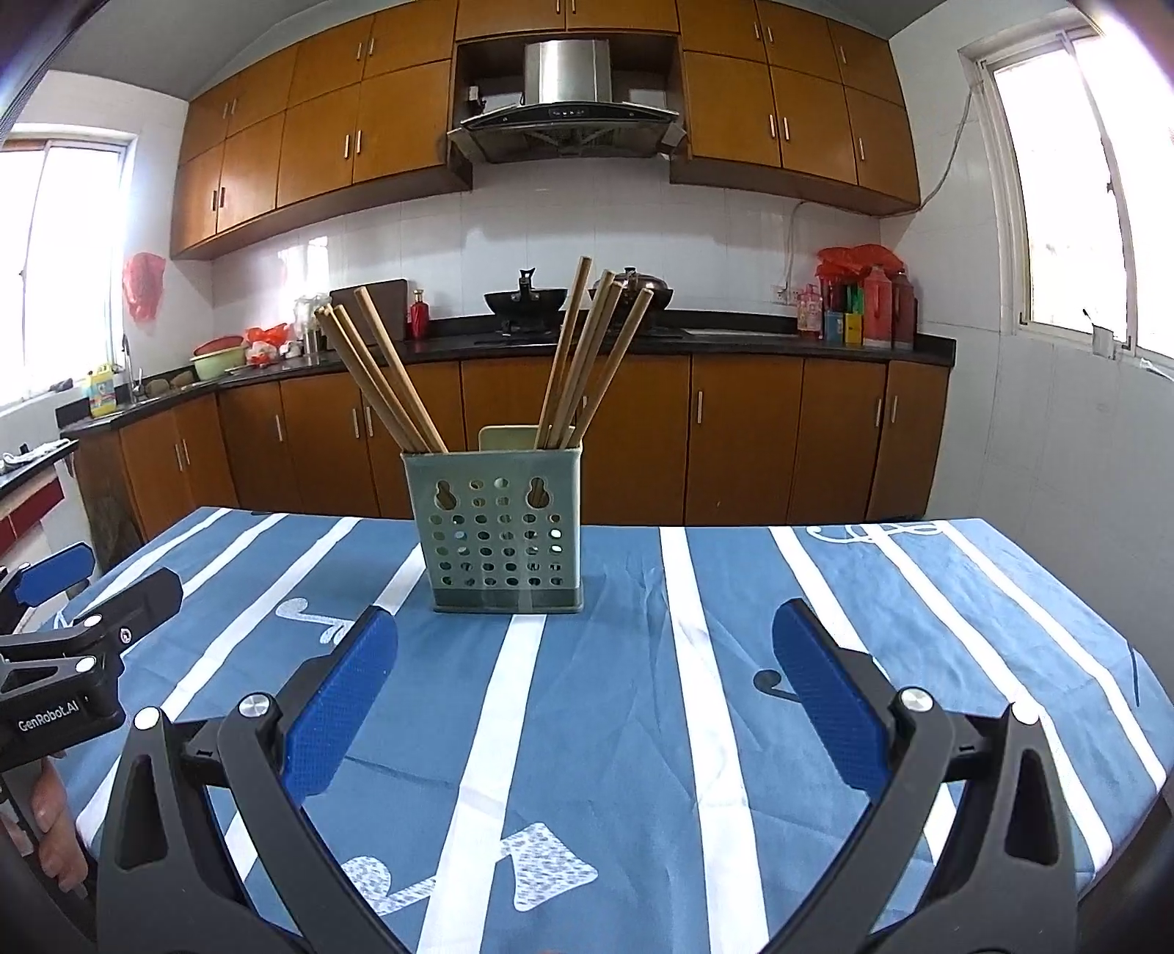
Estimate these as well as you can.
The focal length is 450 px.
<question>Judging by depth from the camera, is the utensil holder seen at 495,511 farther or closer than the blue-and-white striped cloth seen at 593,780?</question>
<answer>Farther</answer>
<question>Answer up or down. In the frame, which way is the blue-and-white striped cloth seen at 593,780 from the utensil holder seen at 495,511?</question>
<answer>Down</answer>
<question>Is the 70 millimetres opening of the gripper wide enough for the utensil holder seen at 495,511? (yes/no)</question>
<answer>No</answer>
